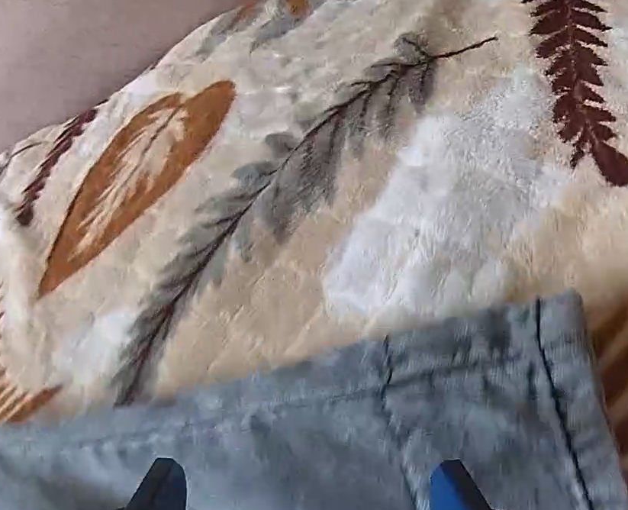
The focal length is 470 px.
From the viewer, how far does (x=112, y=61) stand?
14.32 inches

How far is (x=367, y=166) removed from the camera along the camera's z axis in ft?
0.661

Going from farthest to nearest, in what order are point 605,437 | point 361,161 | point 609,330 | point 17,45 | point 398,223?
point 17,45, point 361,161, point 398,223, point 609,330, point 605,437

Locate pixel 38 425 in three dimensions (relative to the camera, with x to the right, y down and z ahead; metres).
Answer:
(-0.134, 0.077, 0.187)

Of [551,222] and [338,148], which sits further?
[338,148]

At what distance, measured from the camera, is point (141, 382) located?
0.197m

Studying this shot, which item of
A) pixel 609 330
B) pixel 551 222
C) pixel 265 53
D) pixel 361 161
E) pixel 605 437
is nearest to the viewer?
pixel 605 437

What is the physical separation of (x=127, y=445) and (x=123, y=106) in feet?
0.894

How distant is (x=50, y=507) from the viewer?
0.159 meters

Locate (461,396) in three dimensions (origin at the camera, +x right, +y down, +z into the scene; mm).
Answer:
(46, 43, 136)

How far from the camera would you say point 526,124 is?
0.184 metres

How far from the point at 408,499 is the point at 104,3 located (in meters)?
0.402

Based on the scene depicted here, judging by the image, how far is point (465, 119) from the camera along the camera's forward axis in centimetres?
19.5

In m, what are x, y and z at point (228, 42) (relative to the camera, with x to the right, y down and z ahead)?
(-0.060, -0.158, 0.316)

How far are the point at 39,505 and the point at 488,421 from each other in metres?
0.188

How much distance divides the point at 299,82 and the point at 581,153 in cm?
15.4

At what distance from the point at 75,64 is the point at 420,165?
0.334m

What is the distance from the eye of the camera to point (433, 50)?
0.224 meters

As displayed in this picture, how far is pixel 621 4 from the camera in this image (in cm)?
20.3

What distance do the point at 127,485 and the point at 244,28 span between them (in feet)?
1.001

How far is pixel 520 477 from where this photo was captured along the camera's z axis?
119 mm

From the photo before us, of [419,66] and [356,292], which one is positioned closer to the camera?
[356,292]

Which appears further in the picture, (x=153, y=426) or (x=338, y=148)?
(x=338, y=148)
